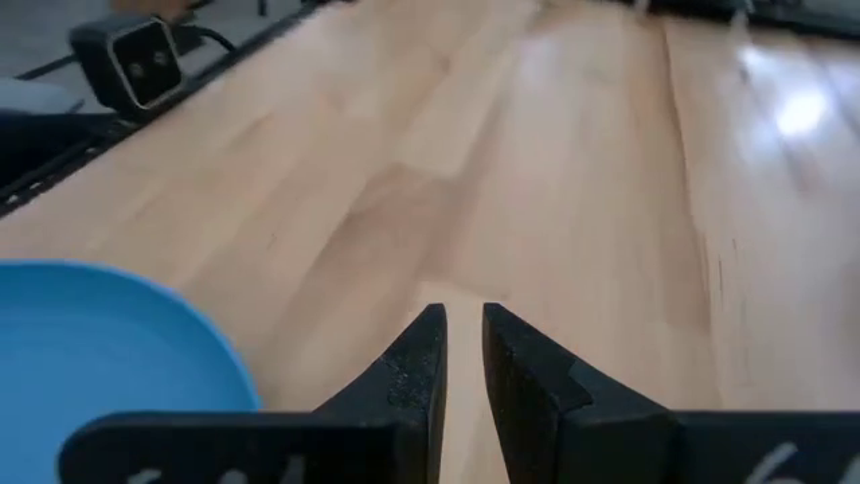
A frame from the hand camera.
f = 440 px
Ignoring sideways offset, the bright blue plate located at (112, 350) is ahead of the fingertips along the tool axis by 1.5 inches.
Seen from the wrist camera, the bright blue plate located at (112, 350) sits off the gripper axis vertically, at 1.4 inches down.
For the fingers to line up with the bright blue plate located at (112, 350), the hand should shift 4.9 inches left.
